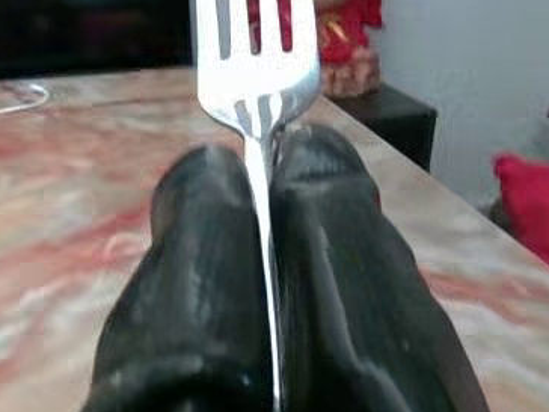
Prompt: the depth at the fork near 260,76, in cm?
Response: Its depth is about 11.6 cm.

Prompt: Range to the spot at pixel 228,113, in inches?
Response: About 4.4 in.

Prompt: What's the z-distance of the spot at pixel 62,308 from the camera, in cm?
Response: Somewhere near 33.7 cm.

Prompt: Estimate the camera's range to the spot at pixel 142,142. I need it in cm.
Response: Close to 58.7 cm.

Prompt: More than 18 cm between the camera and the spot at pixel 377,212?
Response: no

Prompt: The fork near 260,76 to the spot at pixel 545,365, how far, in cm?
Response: I'd say 25.9 cm.

